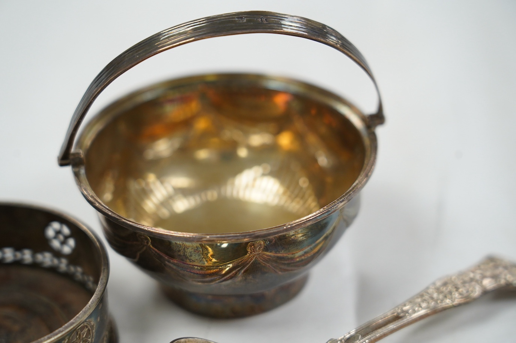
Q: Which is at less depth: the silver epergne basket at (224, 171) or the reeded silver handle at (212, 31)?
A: Comparing the silver epergne basket at (224, 171) and the reeded silver handle at (212, 31), the smaller distance from the camera belongs to the reeded silver handle.
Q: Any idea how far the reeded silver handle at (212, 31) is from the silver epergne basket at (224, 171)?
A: As the crow flies, the reeded silver handle at (212, 31) to the silver epergne basket at (224, 171) is 11.4 centimeters.
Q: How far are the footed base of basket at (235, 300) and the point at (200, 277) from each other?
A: As the crow flies, the footed base of basket at (235, 300) to the point at (200, 277) is 3.7 centimeters.
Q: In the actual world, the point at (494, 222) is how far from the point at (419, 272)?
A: The point at (494, 222) and the point at (419, 272) sit about 5.1 centimeters from each other.
